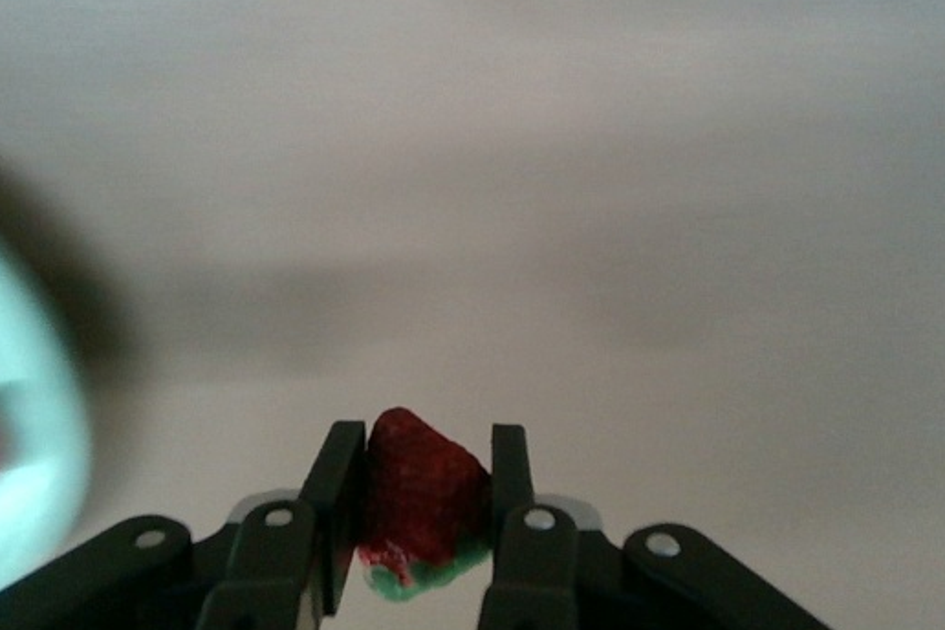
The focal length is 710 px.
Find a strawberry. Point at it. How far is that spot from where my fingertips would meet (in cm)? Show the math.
Where the fingertips would meet: at (426, 490), depth: about 16.4 cm
Strawberry: at (425, 511), depth: about 13.6 cm
Forward = object depth - fingertip depth = 13.6 - 16.4 = -2.8 cm
Right of the fingertips: about 0.2 cm
Down from the fingertips: about -0.7 cm
Distance = sqrt(forward^2 + right^2 + down^2) = sqrt((-2.8)^2 + 0.2^2 + (-0.7)^2) = 2.9 cm
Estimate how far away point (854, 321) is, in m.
0.251
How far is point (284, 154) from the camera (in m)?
0.226
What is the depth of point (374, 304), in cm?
24.5
